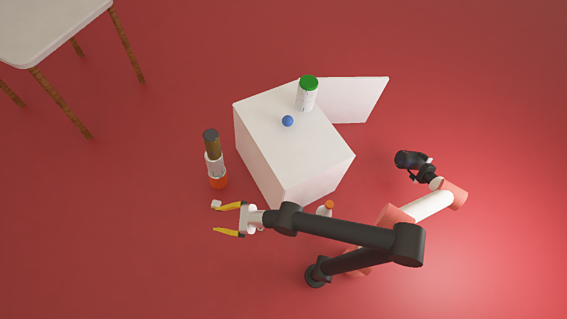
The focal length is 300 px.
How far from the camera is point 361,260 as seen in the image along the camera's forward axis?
762 mm

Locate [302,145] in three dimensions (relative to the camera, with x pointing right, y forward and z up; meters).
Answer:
(0.069, 1.090, 0.051)

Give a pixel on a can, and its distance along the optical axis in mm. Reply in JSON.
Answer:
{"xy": [212, 143], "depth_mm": 1021}

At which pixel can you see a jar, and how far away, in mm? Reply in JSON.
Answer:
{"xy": [305, 93], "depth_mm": 1063}

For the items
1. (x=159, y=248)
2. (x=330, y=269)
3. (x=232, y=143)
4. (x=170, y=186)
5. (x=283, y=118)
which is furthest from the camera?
(x=232, y=143)

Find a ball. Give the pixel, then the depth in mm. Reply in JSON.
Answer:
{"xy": [287, 121], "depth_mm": 1089}

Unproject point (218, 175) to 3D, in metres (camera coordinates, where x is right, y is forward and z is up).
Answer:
(-0.263, 1.226, -0.065)

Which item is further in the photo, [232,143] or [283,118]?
[232,143]

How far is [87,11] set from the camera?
1.113 m

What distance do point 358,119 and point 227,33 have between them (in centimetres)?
93.0

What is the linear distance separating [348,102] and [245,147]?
0.528m

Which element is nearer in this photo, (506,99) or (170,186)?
(170,186)

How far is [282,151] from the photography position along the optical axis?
107.0 centimetres

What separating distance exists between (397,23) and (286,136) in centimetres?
140.7

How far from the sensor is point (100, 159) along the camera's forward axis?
52.40 inches

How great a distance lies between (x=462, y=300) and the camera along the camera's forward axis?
118.8 centimetres

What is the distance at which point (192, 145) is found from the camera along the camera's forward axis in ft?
4.615

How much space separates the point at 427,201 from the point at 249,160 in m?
0.689

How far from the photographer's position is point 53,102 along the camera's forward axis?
1450 millimetres

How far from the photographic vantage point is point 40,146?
1333 mm
